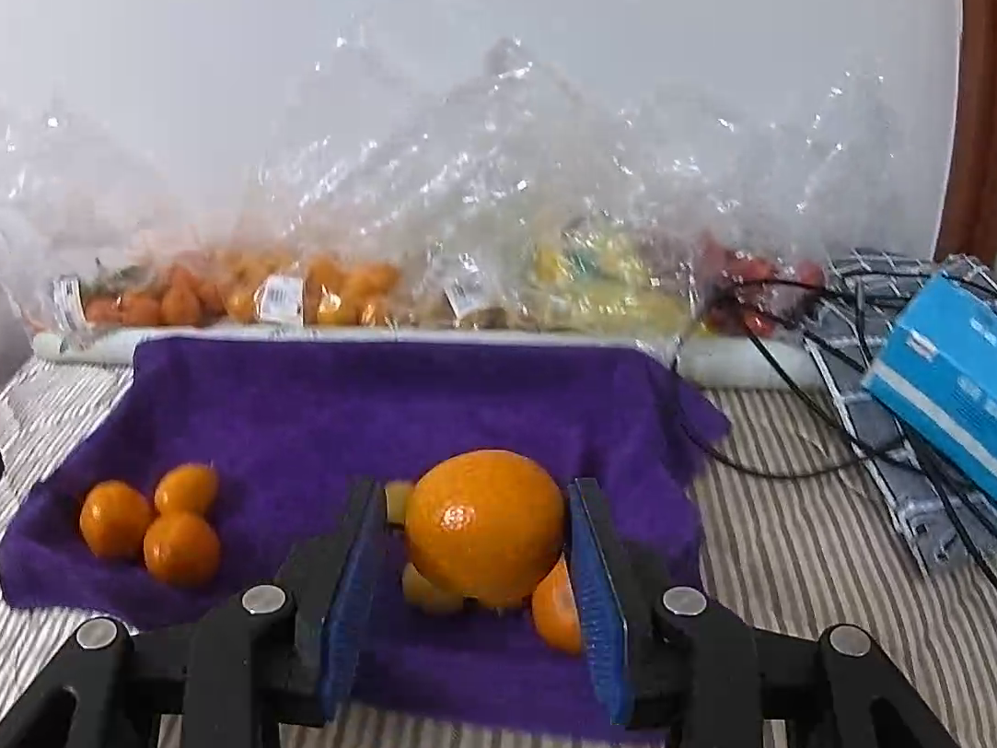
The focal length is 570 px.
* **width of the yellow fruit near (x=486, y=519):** 3 cm
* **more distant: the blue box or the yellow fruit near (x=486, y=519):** The blue box
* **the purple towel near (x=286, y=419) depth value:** 35 cm
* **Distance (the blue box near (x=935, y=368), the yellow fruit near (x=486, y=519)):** 28 cm
